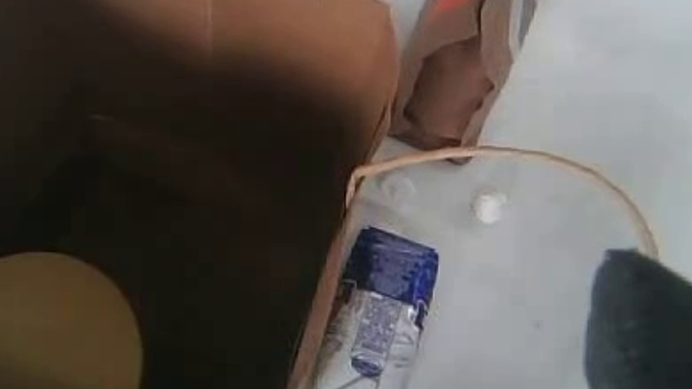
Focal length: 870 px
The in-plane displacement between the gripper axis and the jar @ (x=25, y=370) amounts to 8.6 cm left and 15.6 cm down.
